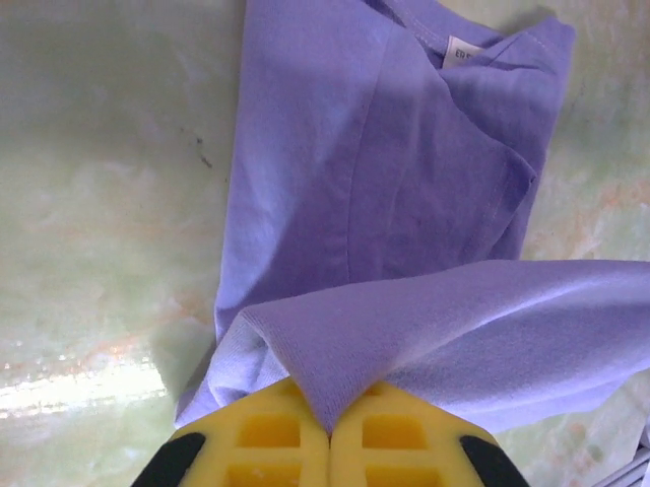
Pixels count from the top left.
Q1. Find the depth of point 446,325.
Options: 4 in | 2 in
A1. 4 in

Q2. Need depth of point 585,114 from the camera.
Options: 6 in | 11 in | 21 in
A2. 11 in

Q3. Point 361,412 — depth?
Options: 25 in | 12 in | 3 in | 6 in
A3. 3 in

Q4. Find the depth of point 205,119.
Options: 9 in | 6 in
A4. 6 in

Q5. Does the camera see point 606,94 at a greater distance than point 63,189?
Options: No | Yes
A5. Yes

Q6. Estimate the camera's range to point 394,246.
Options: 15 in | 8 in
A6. 8 in

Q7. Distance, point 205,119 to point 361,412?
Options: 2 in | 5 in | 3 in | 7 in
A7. 5 in

